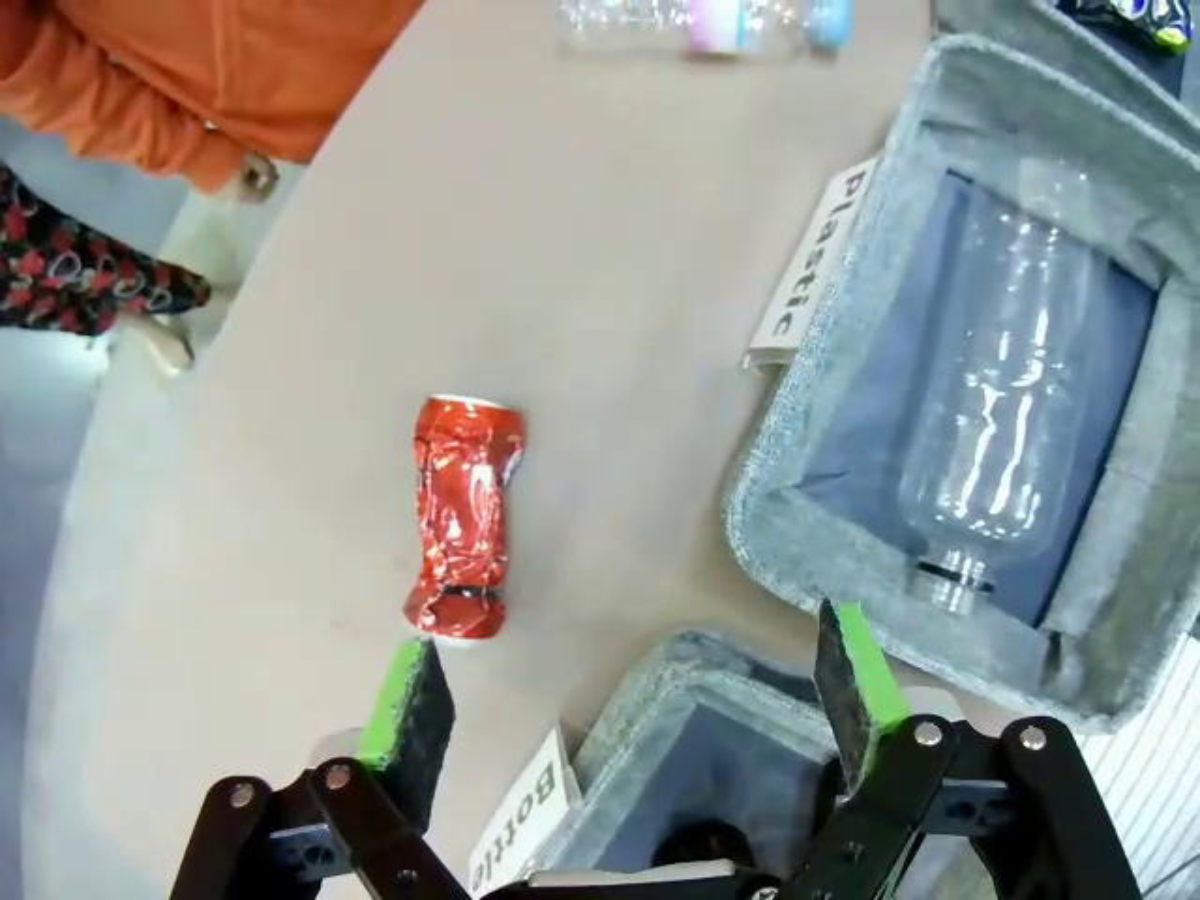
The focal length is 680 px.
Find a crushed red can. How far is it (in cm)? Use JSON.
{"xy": [469, 441], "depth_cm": 32.3}
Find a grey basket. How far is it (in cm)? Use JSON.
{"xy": [985, 107], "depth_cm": 29.4}
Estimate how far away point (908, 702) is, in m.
0.103
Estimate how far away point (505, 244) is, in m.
0.374
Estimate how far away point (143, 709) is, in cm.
39.5
